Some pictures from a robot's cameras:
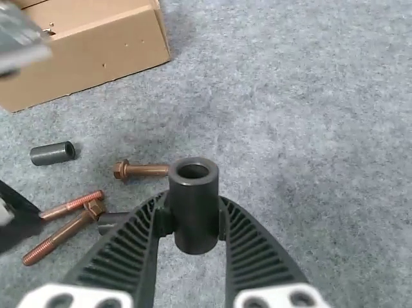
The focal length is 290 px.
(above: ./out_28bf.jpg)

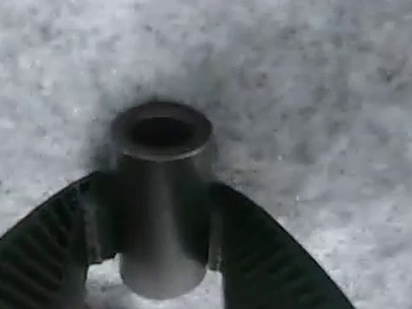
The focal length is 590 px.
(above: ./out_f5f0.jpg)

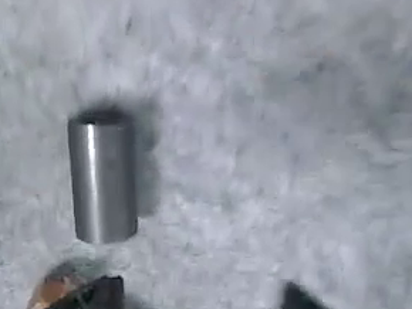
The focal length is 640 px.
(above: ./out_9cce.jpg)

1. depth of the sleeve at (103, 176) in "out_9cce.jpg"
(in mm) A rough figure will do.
Approximately 169 mm.
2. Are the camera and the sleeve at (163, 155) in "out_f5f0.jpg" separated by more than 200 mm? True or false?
False.
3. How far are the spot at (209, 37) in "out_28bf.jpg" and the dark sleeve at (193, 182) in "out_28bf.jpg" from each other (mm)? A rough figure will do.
Approximately 268 mm.
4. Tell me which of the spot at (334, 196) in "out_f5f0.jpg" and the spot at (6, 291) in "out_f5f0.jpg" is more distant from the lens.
The spot at (334, 196) in "out_f5f0.jpg".
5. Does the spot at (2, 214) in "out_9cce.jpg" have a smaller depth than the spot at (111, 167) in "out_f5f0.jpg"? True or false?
False.
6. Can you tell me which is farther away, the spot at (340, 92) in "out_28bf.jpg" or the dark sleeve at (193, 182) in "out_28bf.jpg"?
The spot at (340, 92) in "out_28bf.jpg".
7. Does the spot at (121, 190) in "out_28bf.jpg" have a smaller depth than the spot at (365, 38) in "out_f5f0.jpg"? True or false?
False.
